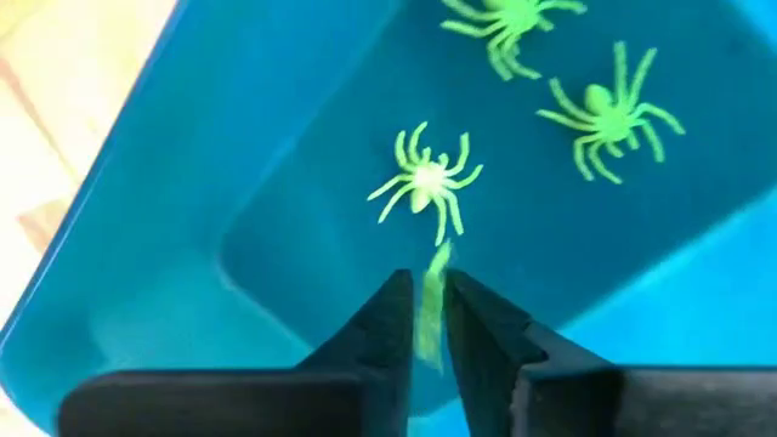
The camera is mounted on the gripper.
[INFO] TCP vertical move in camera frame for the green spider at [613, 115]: up
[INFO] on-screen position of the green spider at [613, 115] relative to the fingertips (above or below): above
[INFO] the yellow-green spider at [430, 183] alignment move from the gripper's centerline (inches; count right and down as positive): (0.0, -0.9)
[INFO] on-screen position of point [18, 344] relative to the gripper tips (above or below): below
